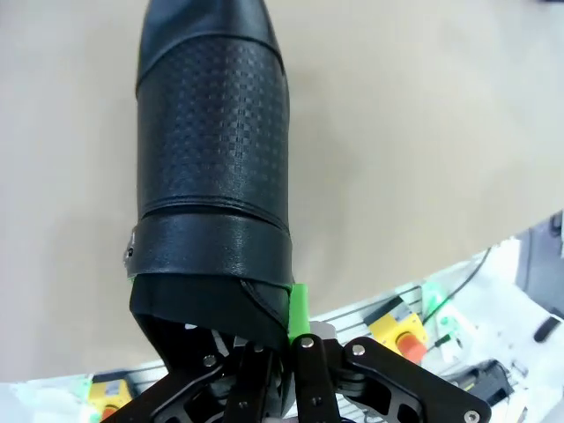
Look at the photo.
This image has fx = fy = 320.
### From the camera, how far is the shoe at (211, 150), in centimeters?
10.5

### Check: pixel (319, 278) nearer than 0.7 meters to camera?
Yes.

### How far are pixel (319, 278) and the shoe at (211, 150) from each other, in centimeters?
21.2

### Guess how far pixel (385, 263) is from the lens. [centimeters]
30.3

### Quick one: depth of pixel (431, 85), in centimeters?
24.9

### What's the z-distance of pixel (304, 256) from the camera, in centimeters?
28.1

